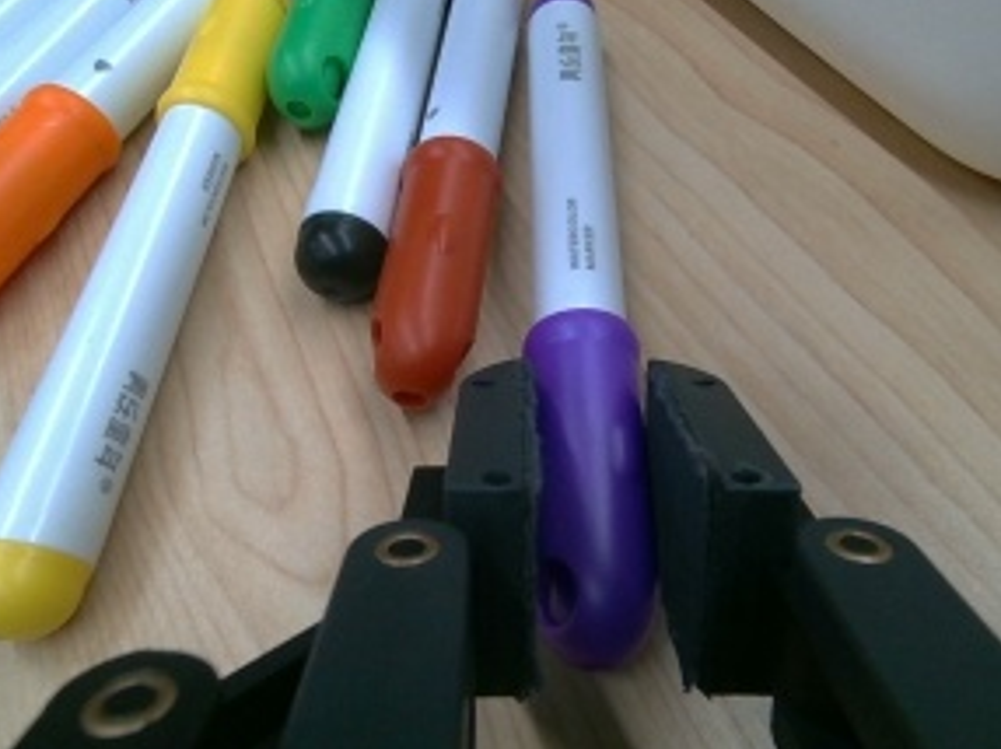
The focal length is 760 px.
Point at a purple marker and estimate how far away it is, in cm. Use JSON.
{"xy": [593, 530], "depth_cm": 8.1}
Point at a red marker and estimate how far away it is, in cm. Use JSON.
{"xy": [428, 292], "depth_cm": 11.1}
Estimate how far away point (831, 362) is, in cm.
12.5
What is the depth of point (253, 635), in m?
0.10
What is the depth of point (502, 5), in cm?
15.8
